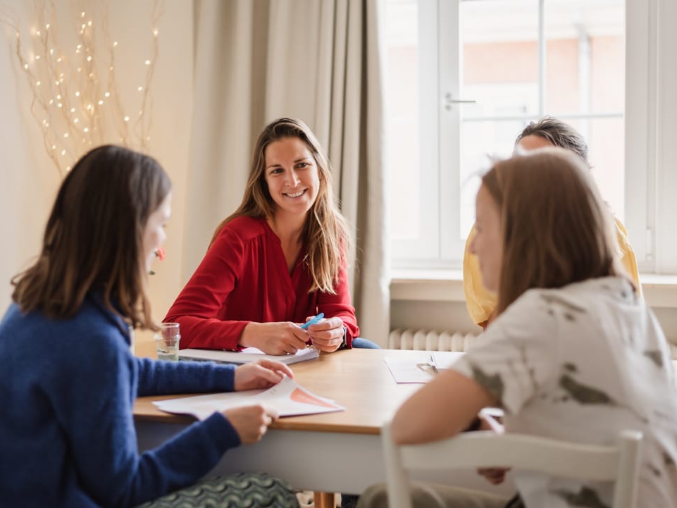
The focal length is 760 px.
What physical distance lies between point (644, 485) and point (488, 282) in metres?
0.37

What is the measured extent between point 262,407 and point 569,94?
2.24 m

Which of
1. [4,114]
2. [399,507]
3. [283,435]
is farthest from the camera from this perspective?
[4,114]

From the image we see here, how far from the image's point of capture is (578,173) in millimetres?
1118

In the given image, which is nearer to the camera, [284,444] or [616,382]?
[616,382]

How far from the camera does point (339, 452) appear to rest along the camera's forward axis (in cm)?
135

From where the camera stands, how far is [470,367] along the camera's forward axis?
1035 millimetres

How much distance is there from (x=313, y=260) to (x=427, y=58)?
1.26 meters

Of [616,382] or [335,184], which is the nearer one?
[616,382]

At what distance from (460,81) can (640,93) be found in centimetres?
69

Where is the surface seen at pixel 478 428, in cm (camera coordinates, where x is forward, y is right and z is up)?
(128, 24, -29)

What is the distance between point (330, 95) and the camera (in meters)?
3.00

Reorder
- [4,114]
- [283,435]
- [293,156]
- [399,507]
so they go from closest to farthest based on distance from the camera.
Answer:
[399,507], [283,435], [293,156], [4,114]

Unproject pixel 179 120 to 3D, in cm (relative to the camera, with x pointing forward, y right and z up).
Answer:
(326, -68, 57)

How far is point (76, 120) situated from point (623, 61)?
223cm

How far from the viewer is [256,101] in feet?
10.4

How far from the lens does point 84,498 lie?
113 centimetres

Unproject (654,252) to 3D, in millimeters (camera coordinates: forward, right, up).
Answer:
(2933, 1212, 5)

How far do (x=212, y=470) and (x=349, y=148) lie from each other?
1.77 meters

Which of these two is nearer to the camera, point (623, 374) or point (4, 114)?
point (623, 374)

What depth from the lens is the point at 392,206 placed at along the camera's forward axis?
3273 mm

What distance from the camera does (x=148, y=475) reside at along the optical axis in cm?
120

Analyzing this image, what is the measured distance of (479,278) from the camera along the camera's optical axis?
2.18 metres
